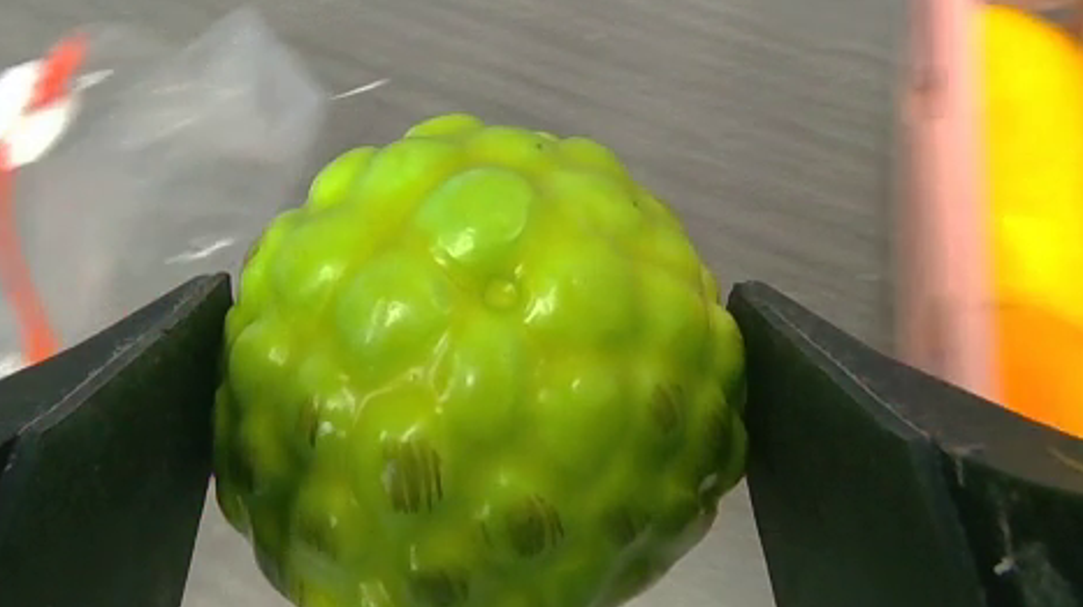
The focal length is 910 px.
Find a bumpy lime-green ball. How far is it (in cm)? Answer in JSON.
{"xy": [481, 434], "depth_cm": 9.9}
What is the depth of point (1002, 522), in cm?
6.9
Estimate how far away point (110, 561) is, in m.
0.102
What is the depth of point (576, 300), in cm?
10.4
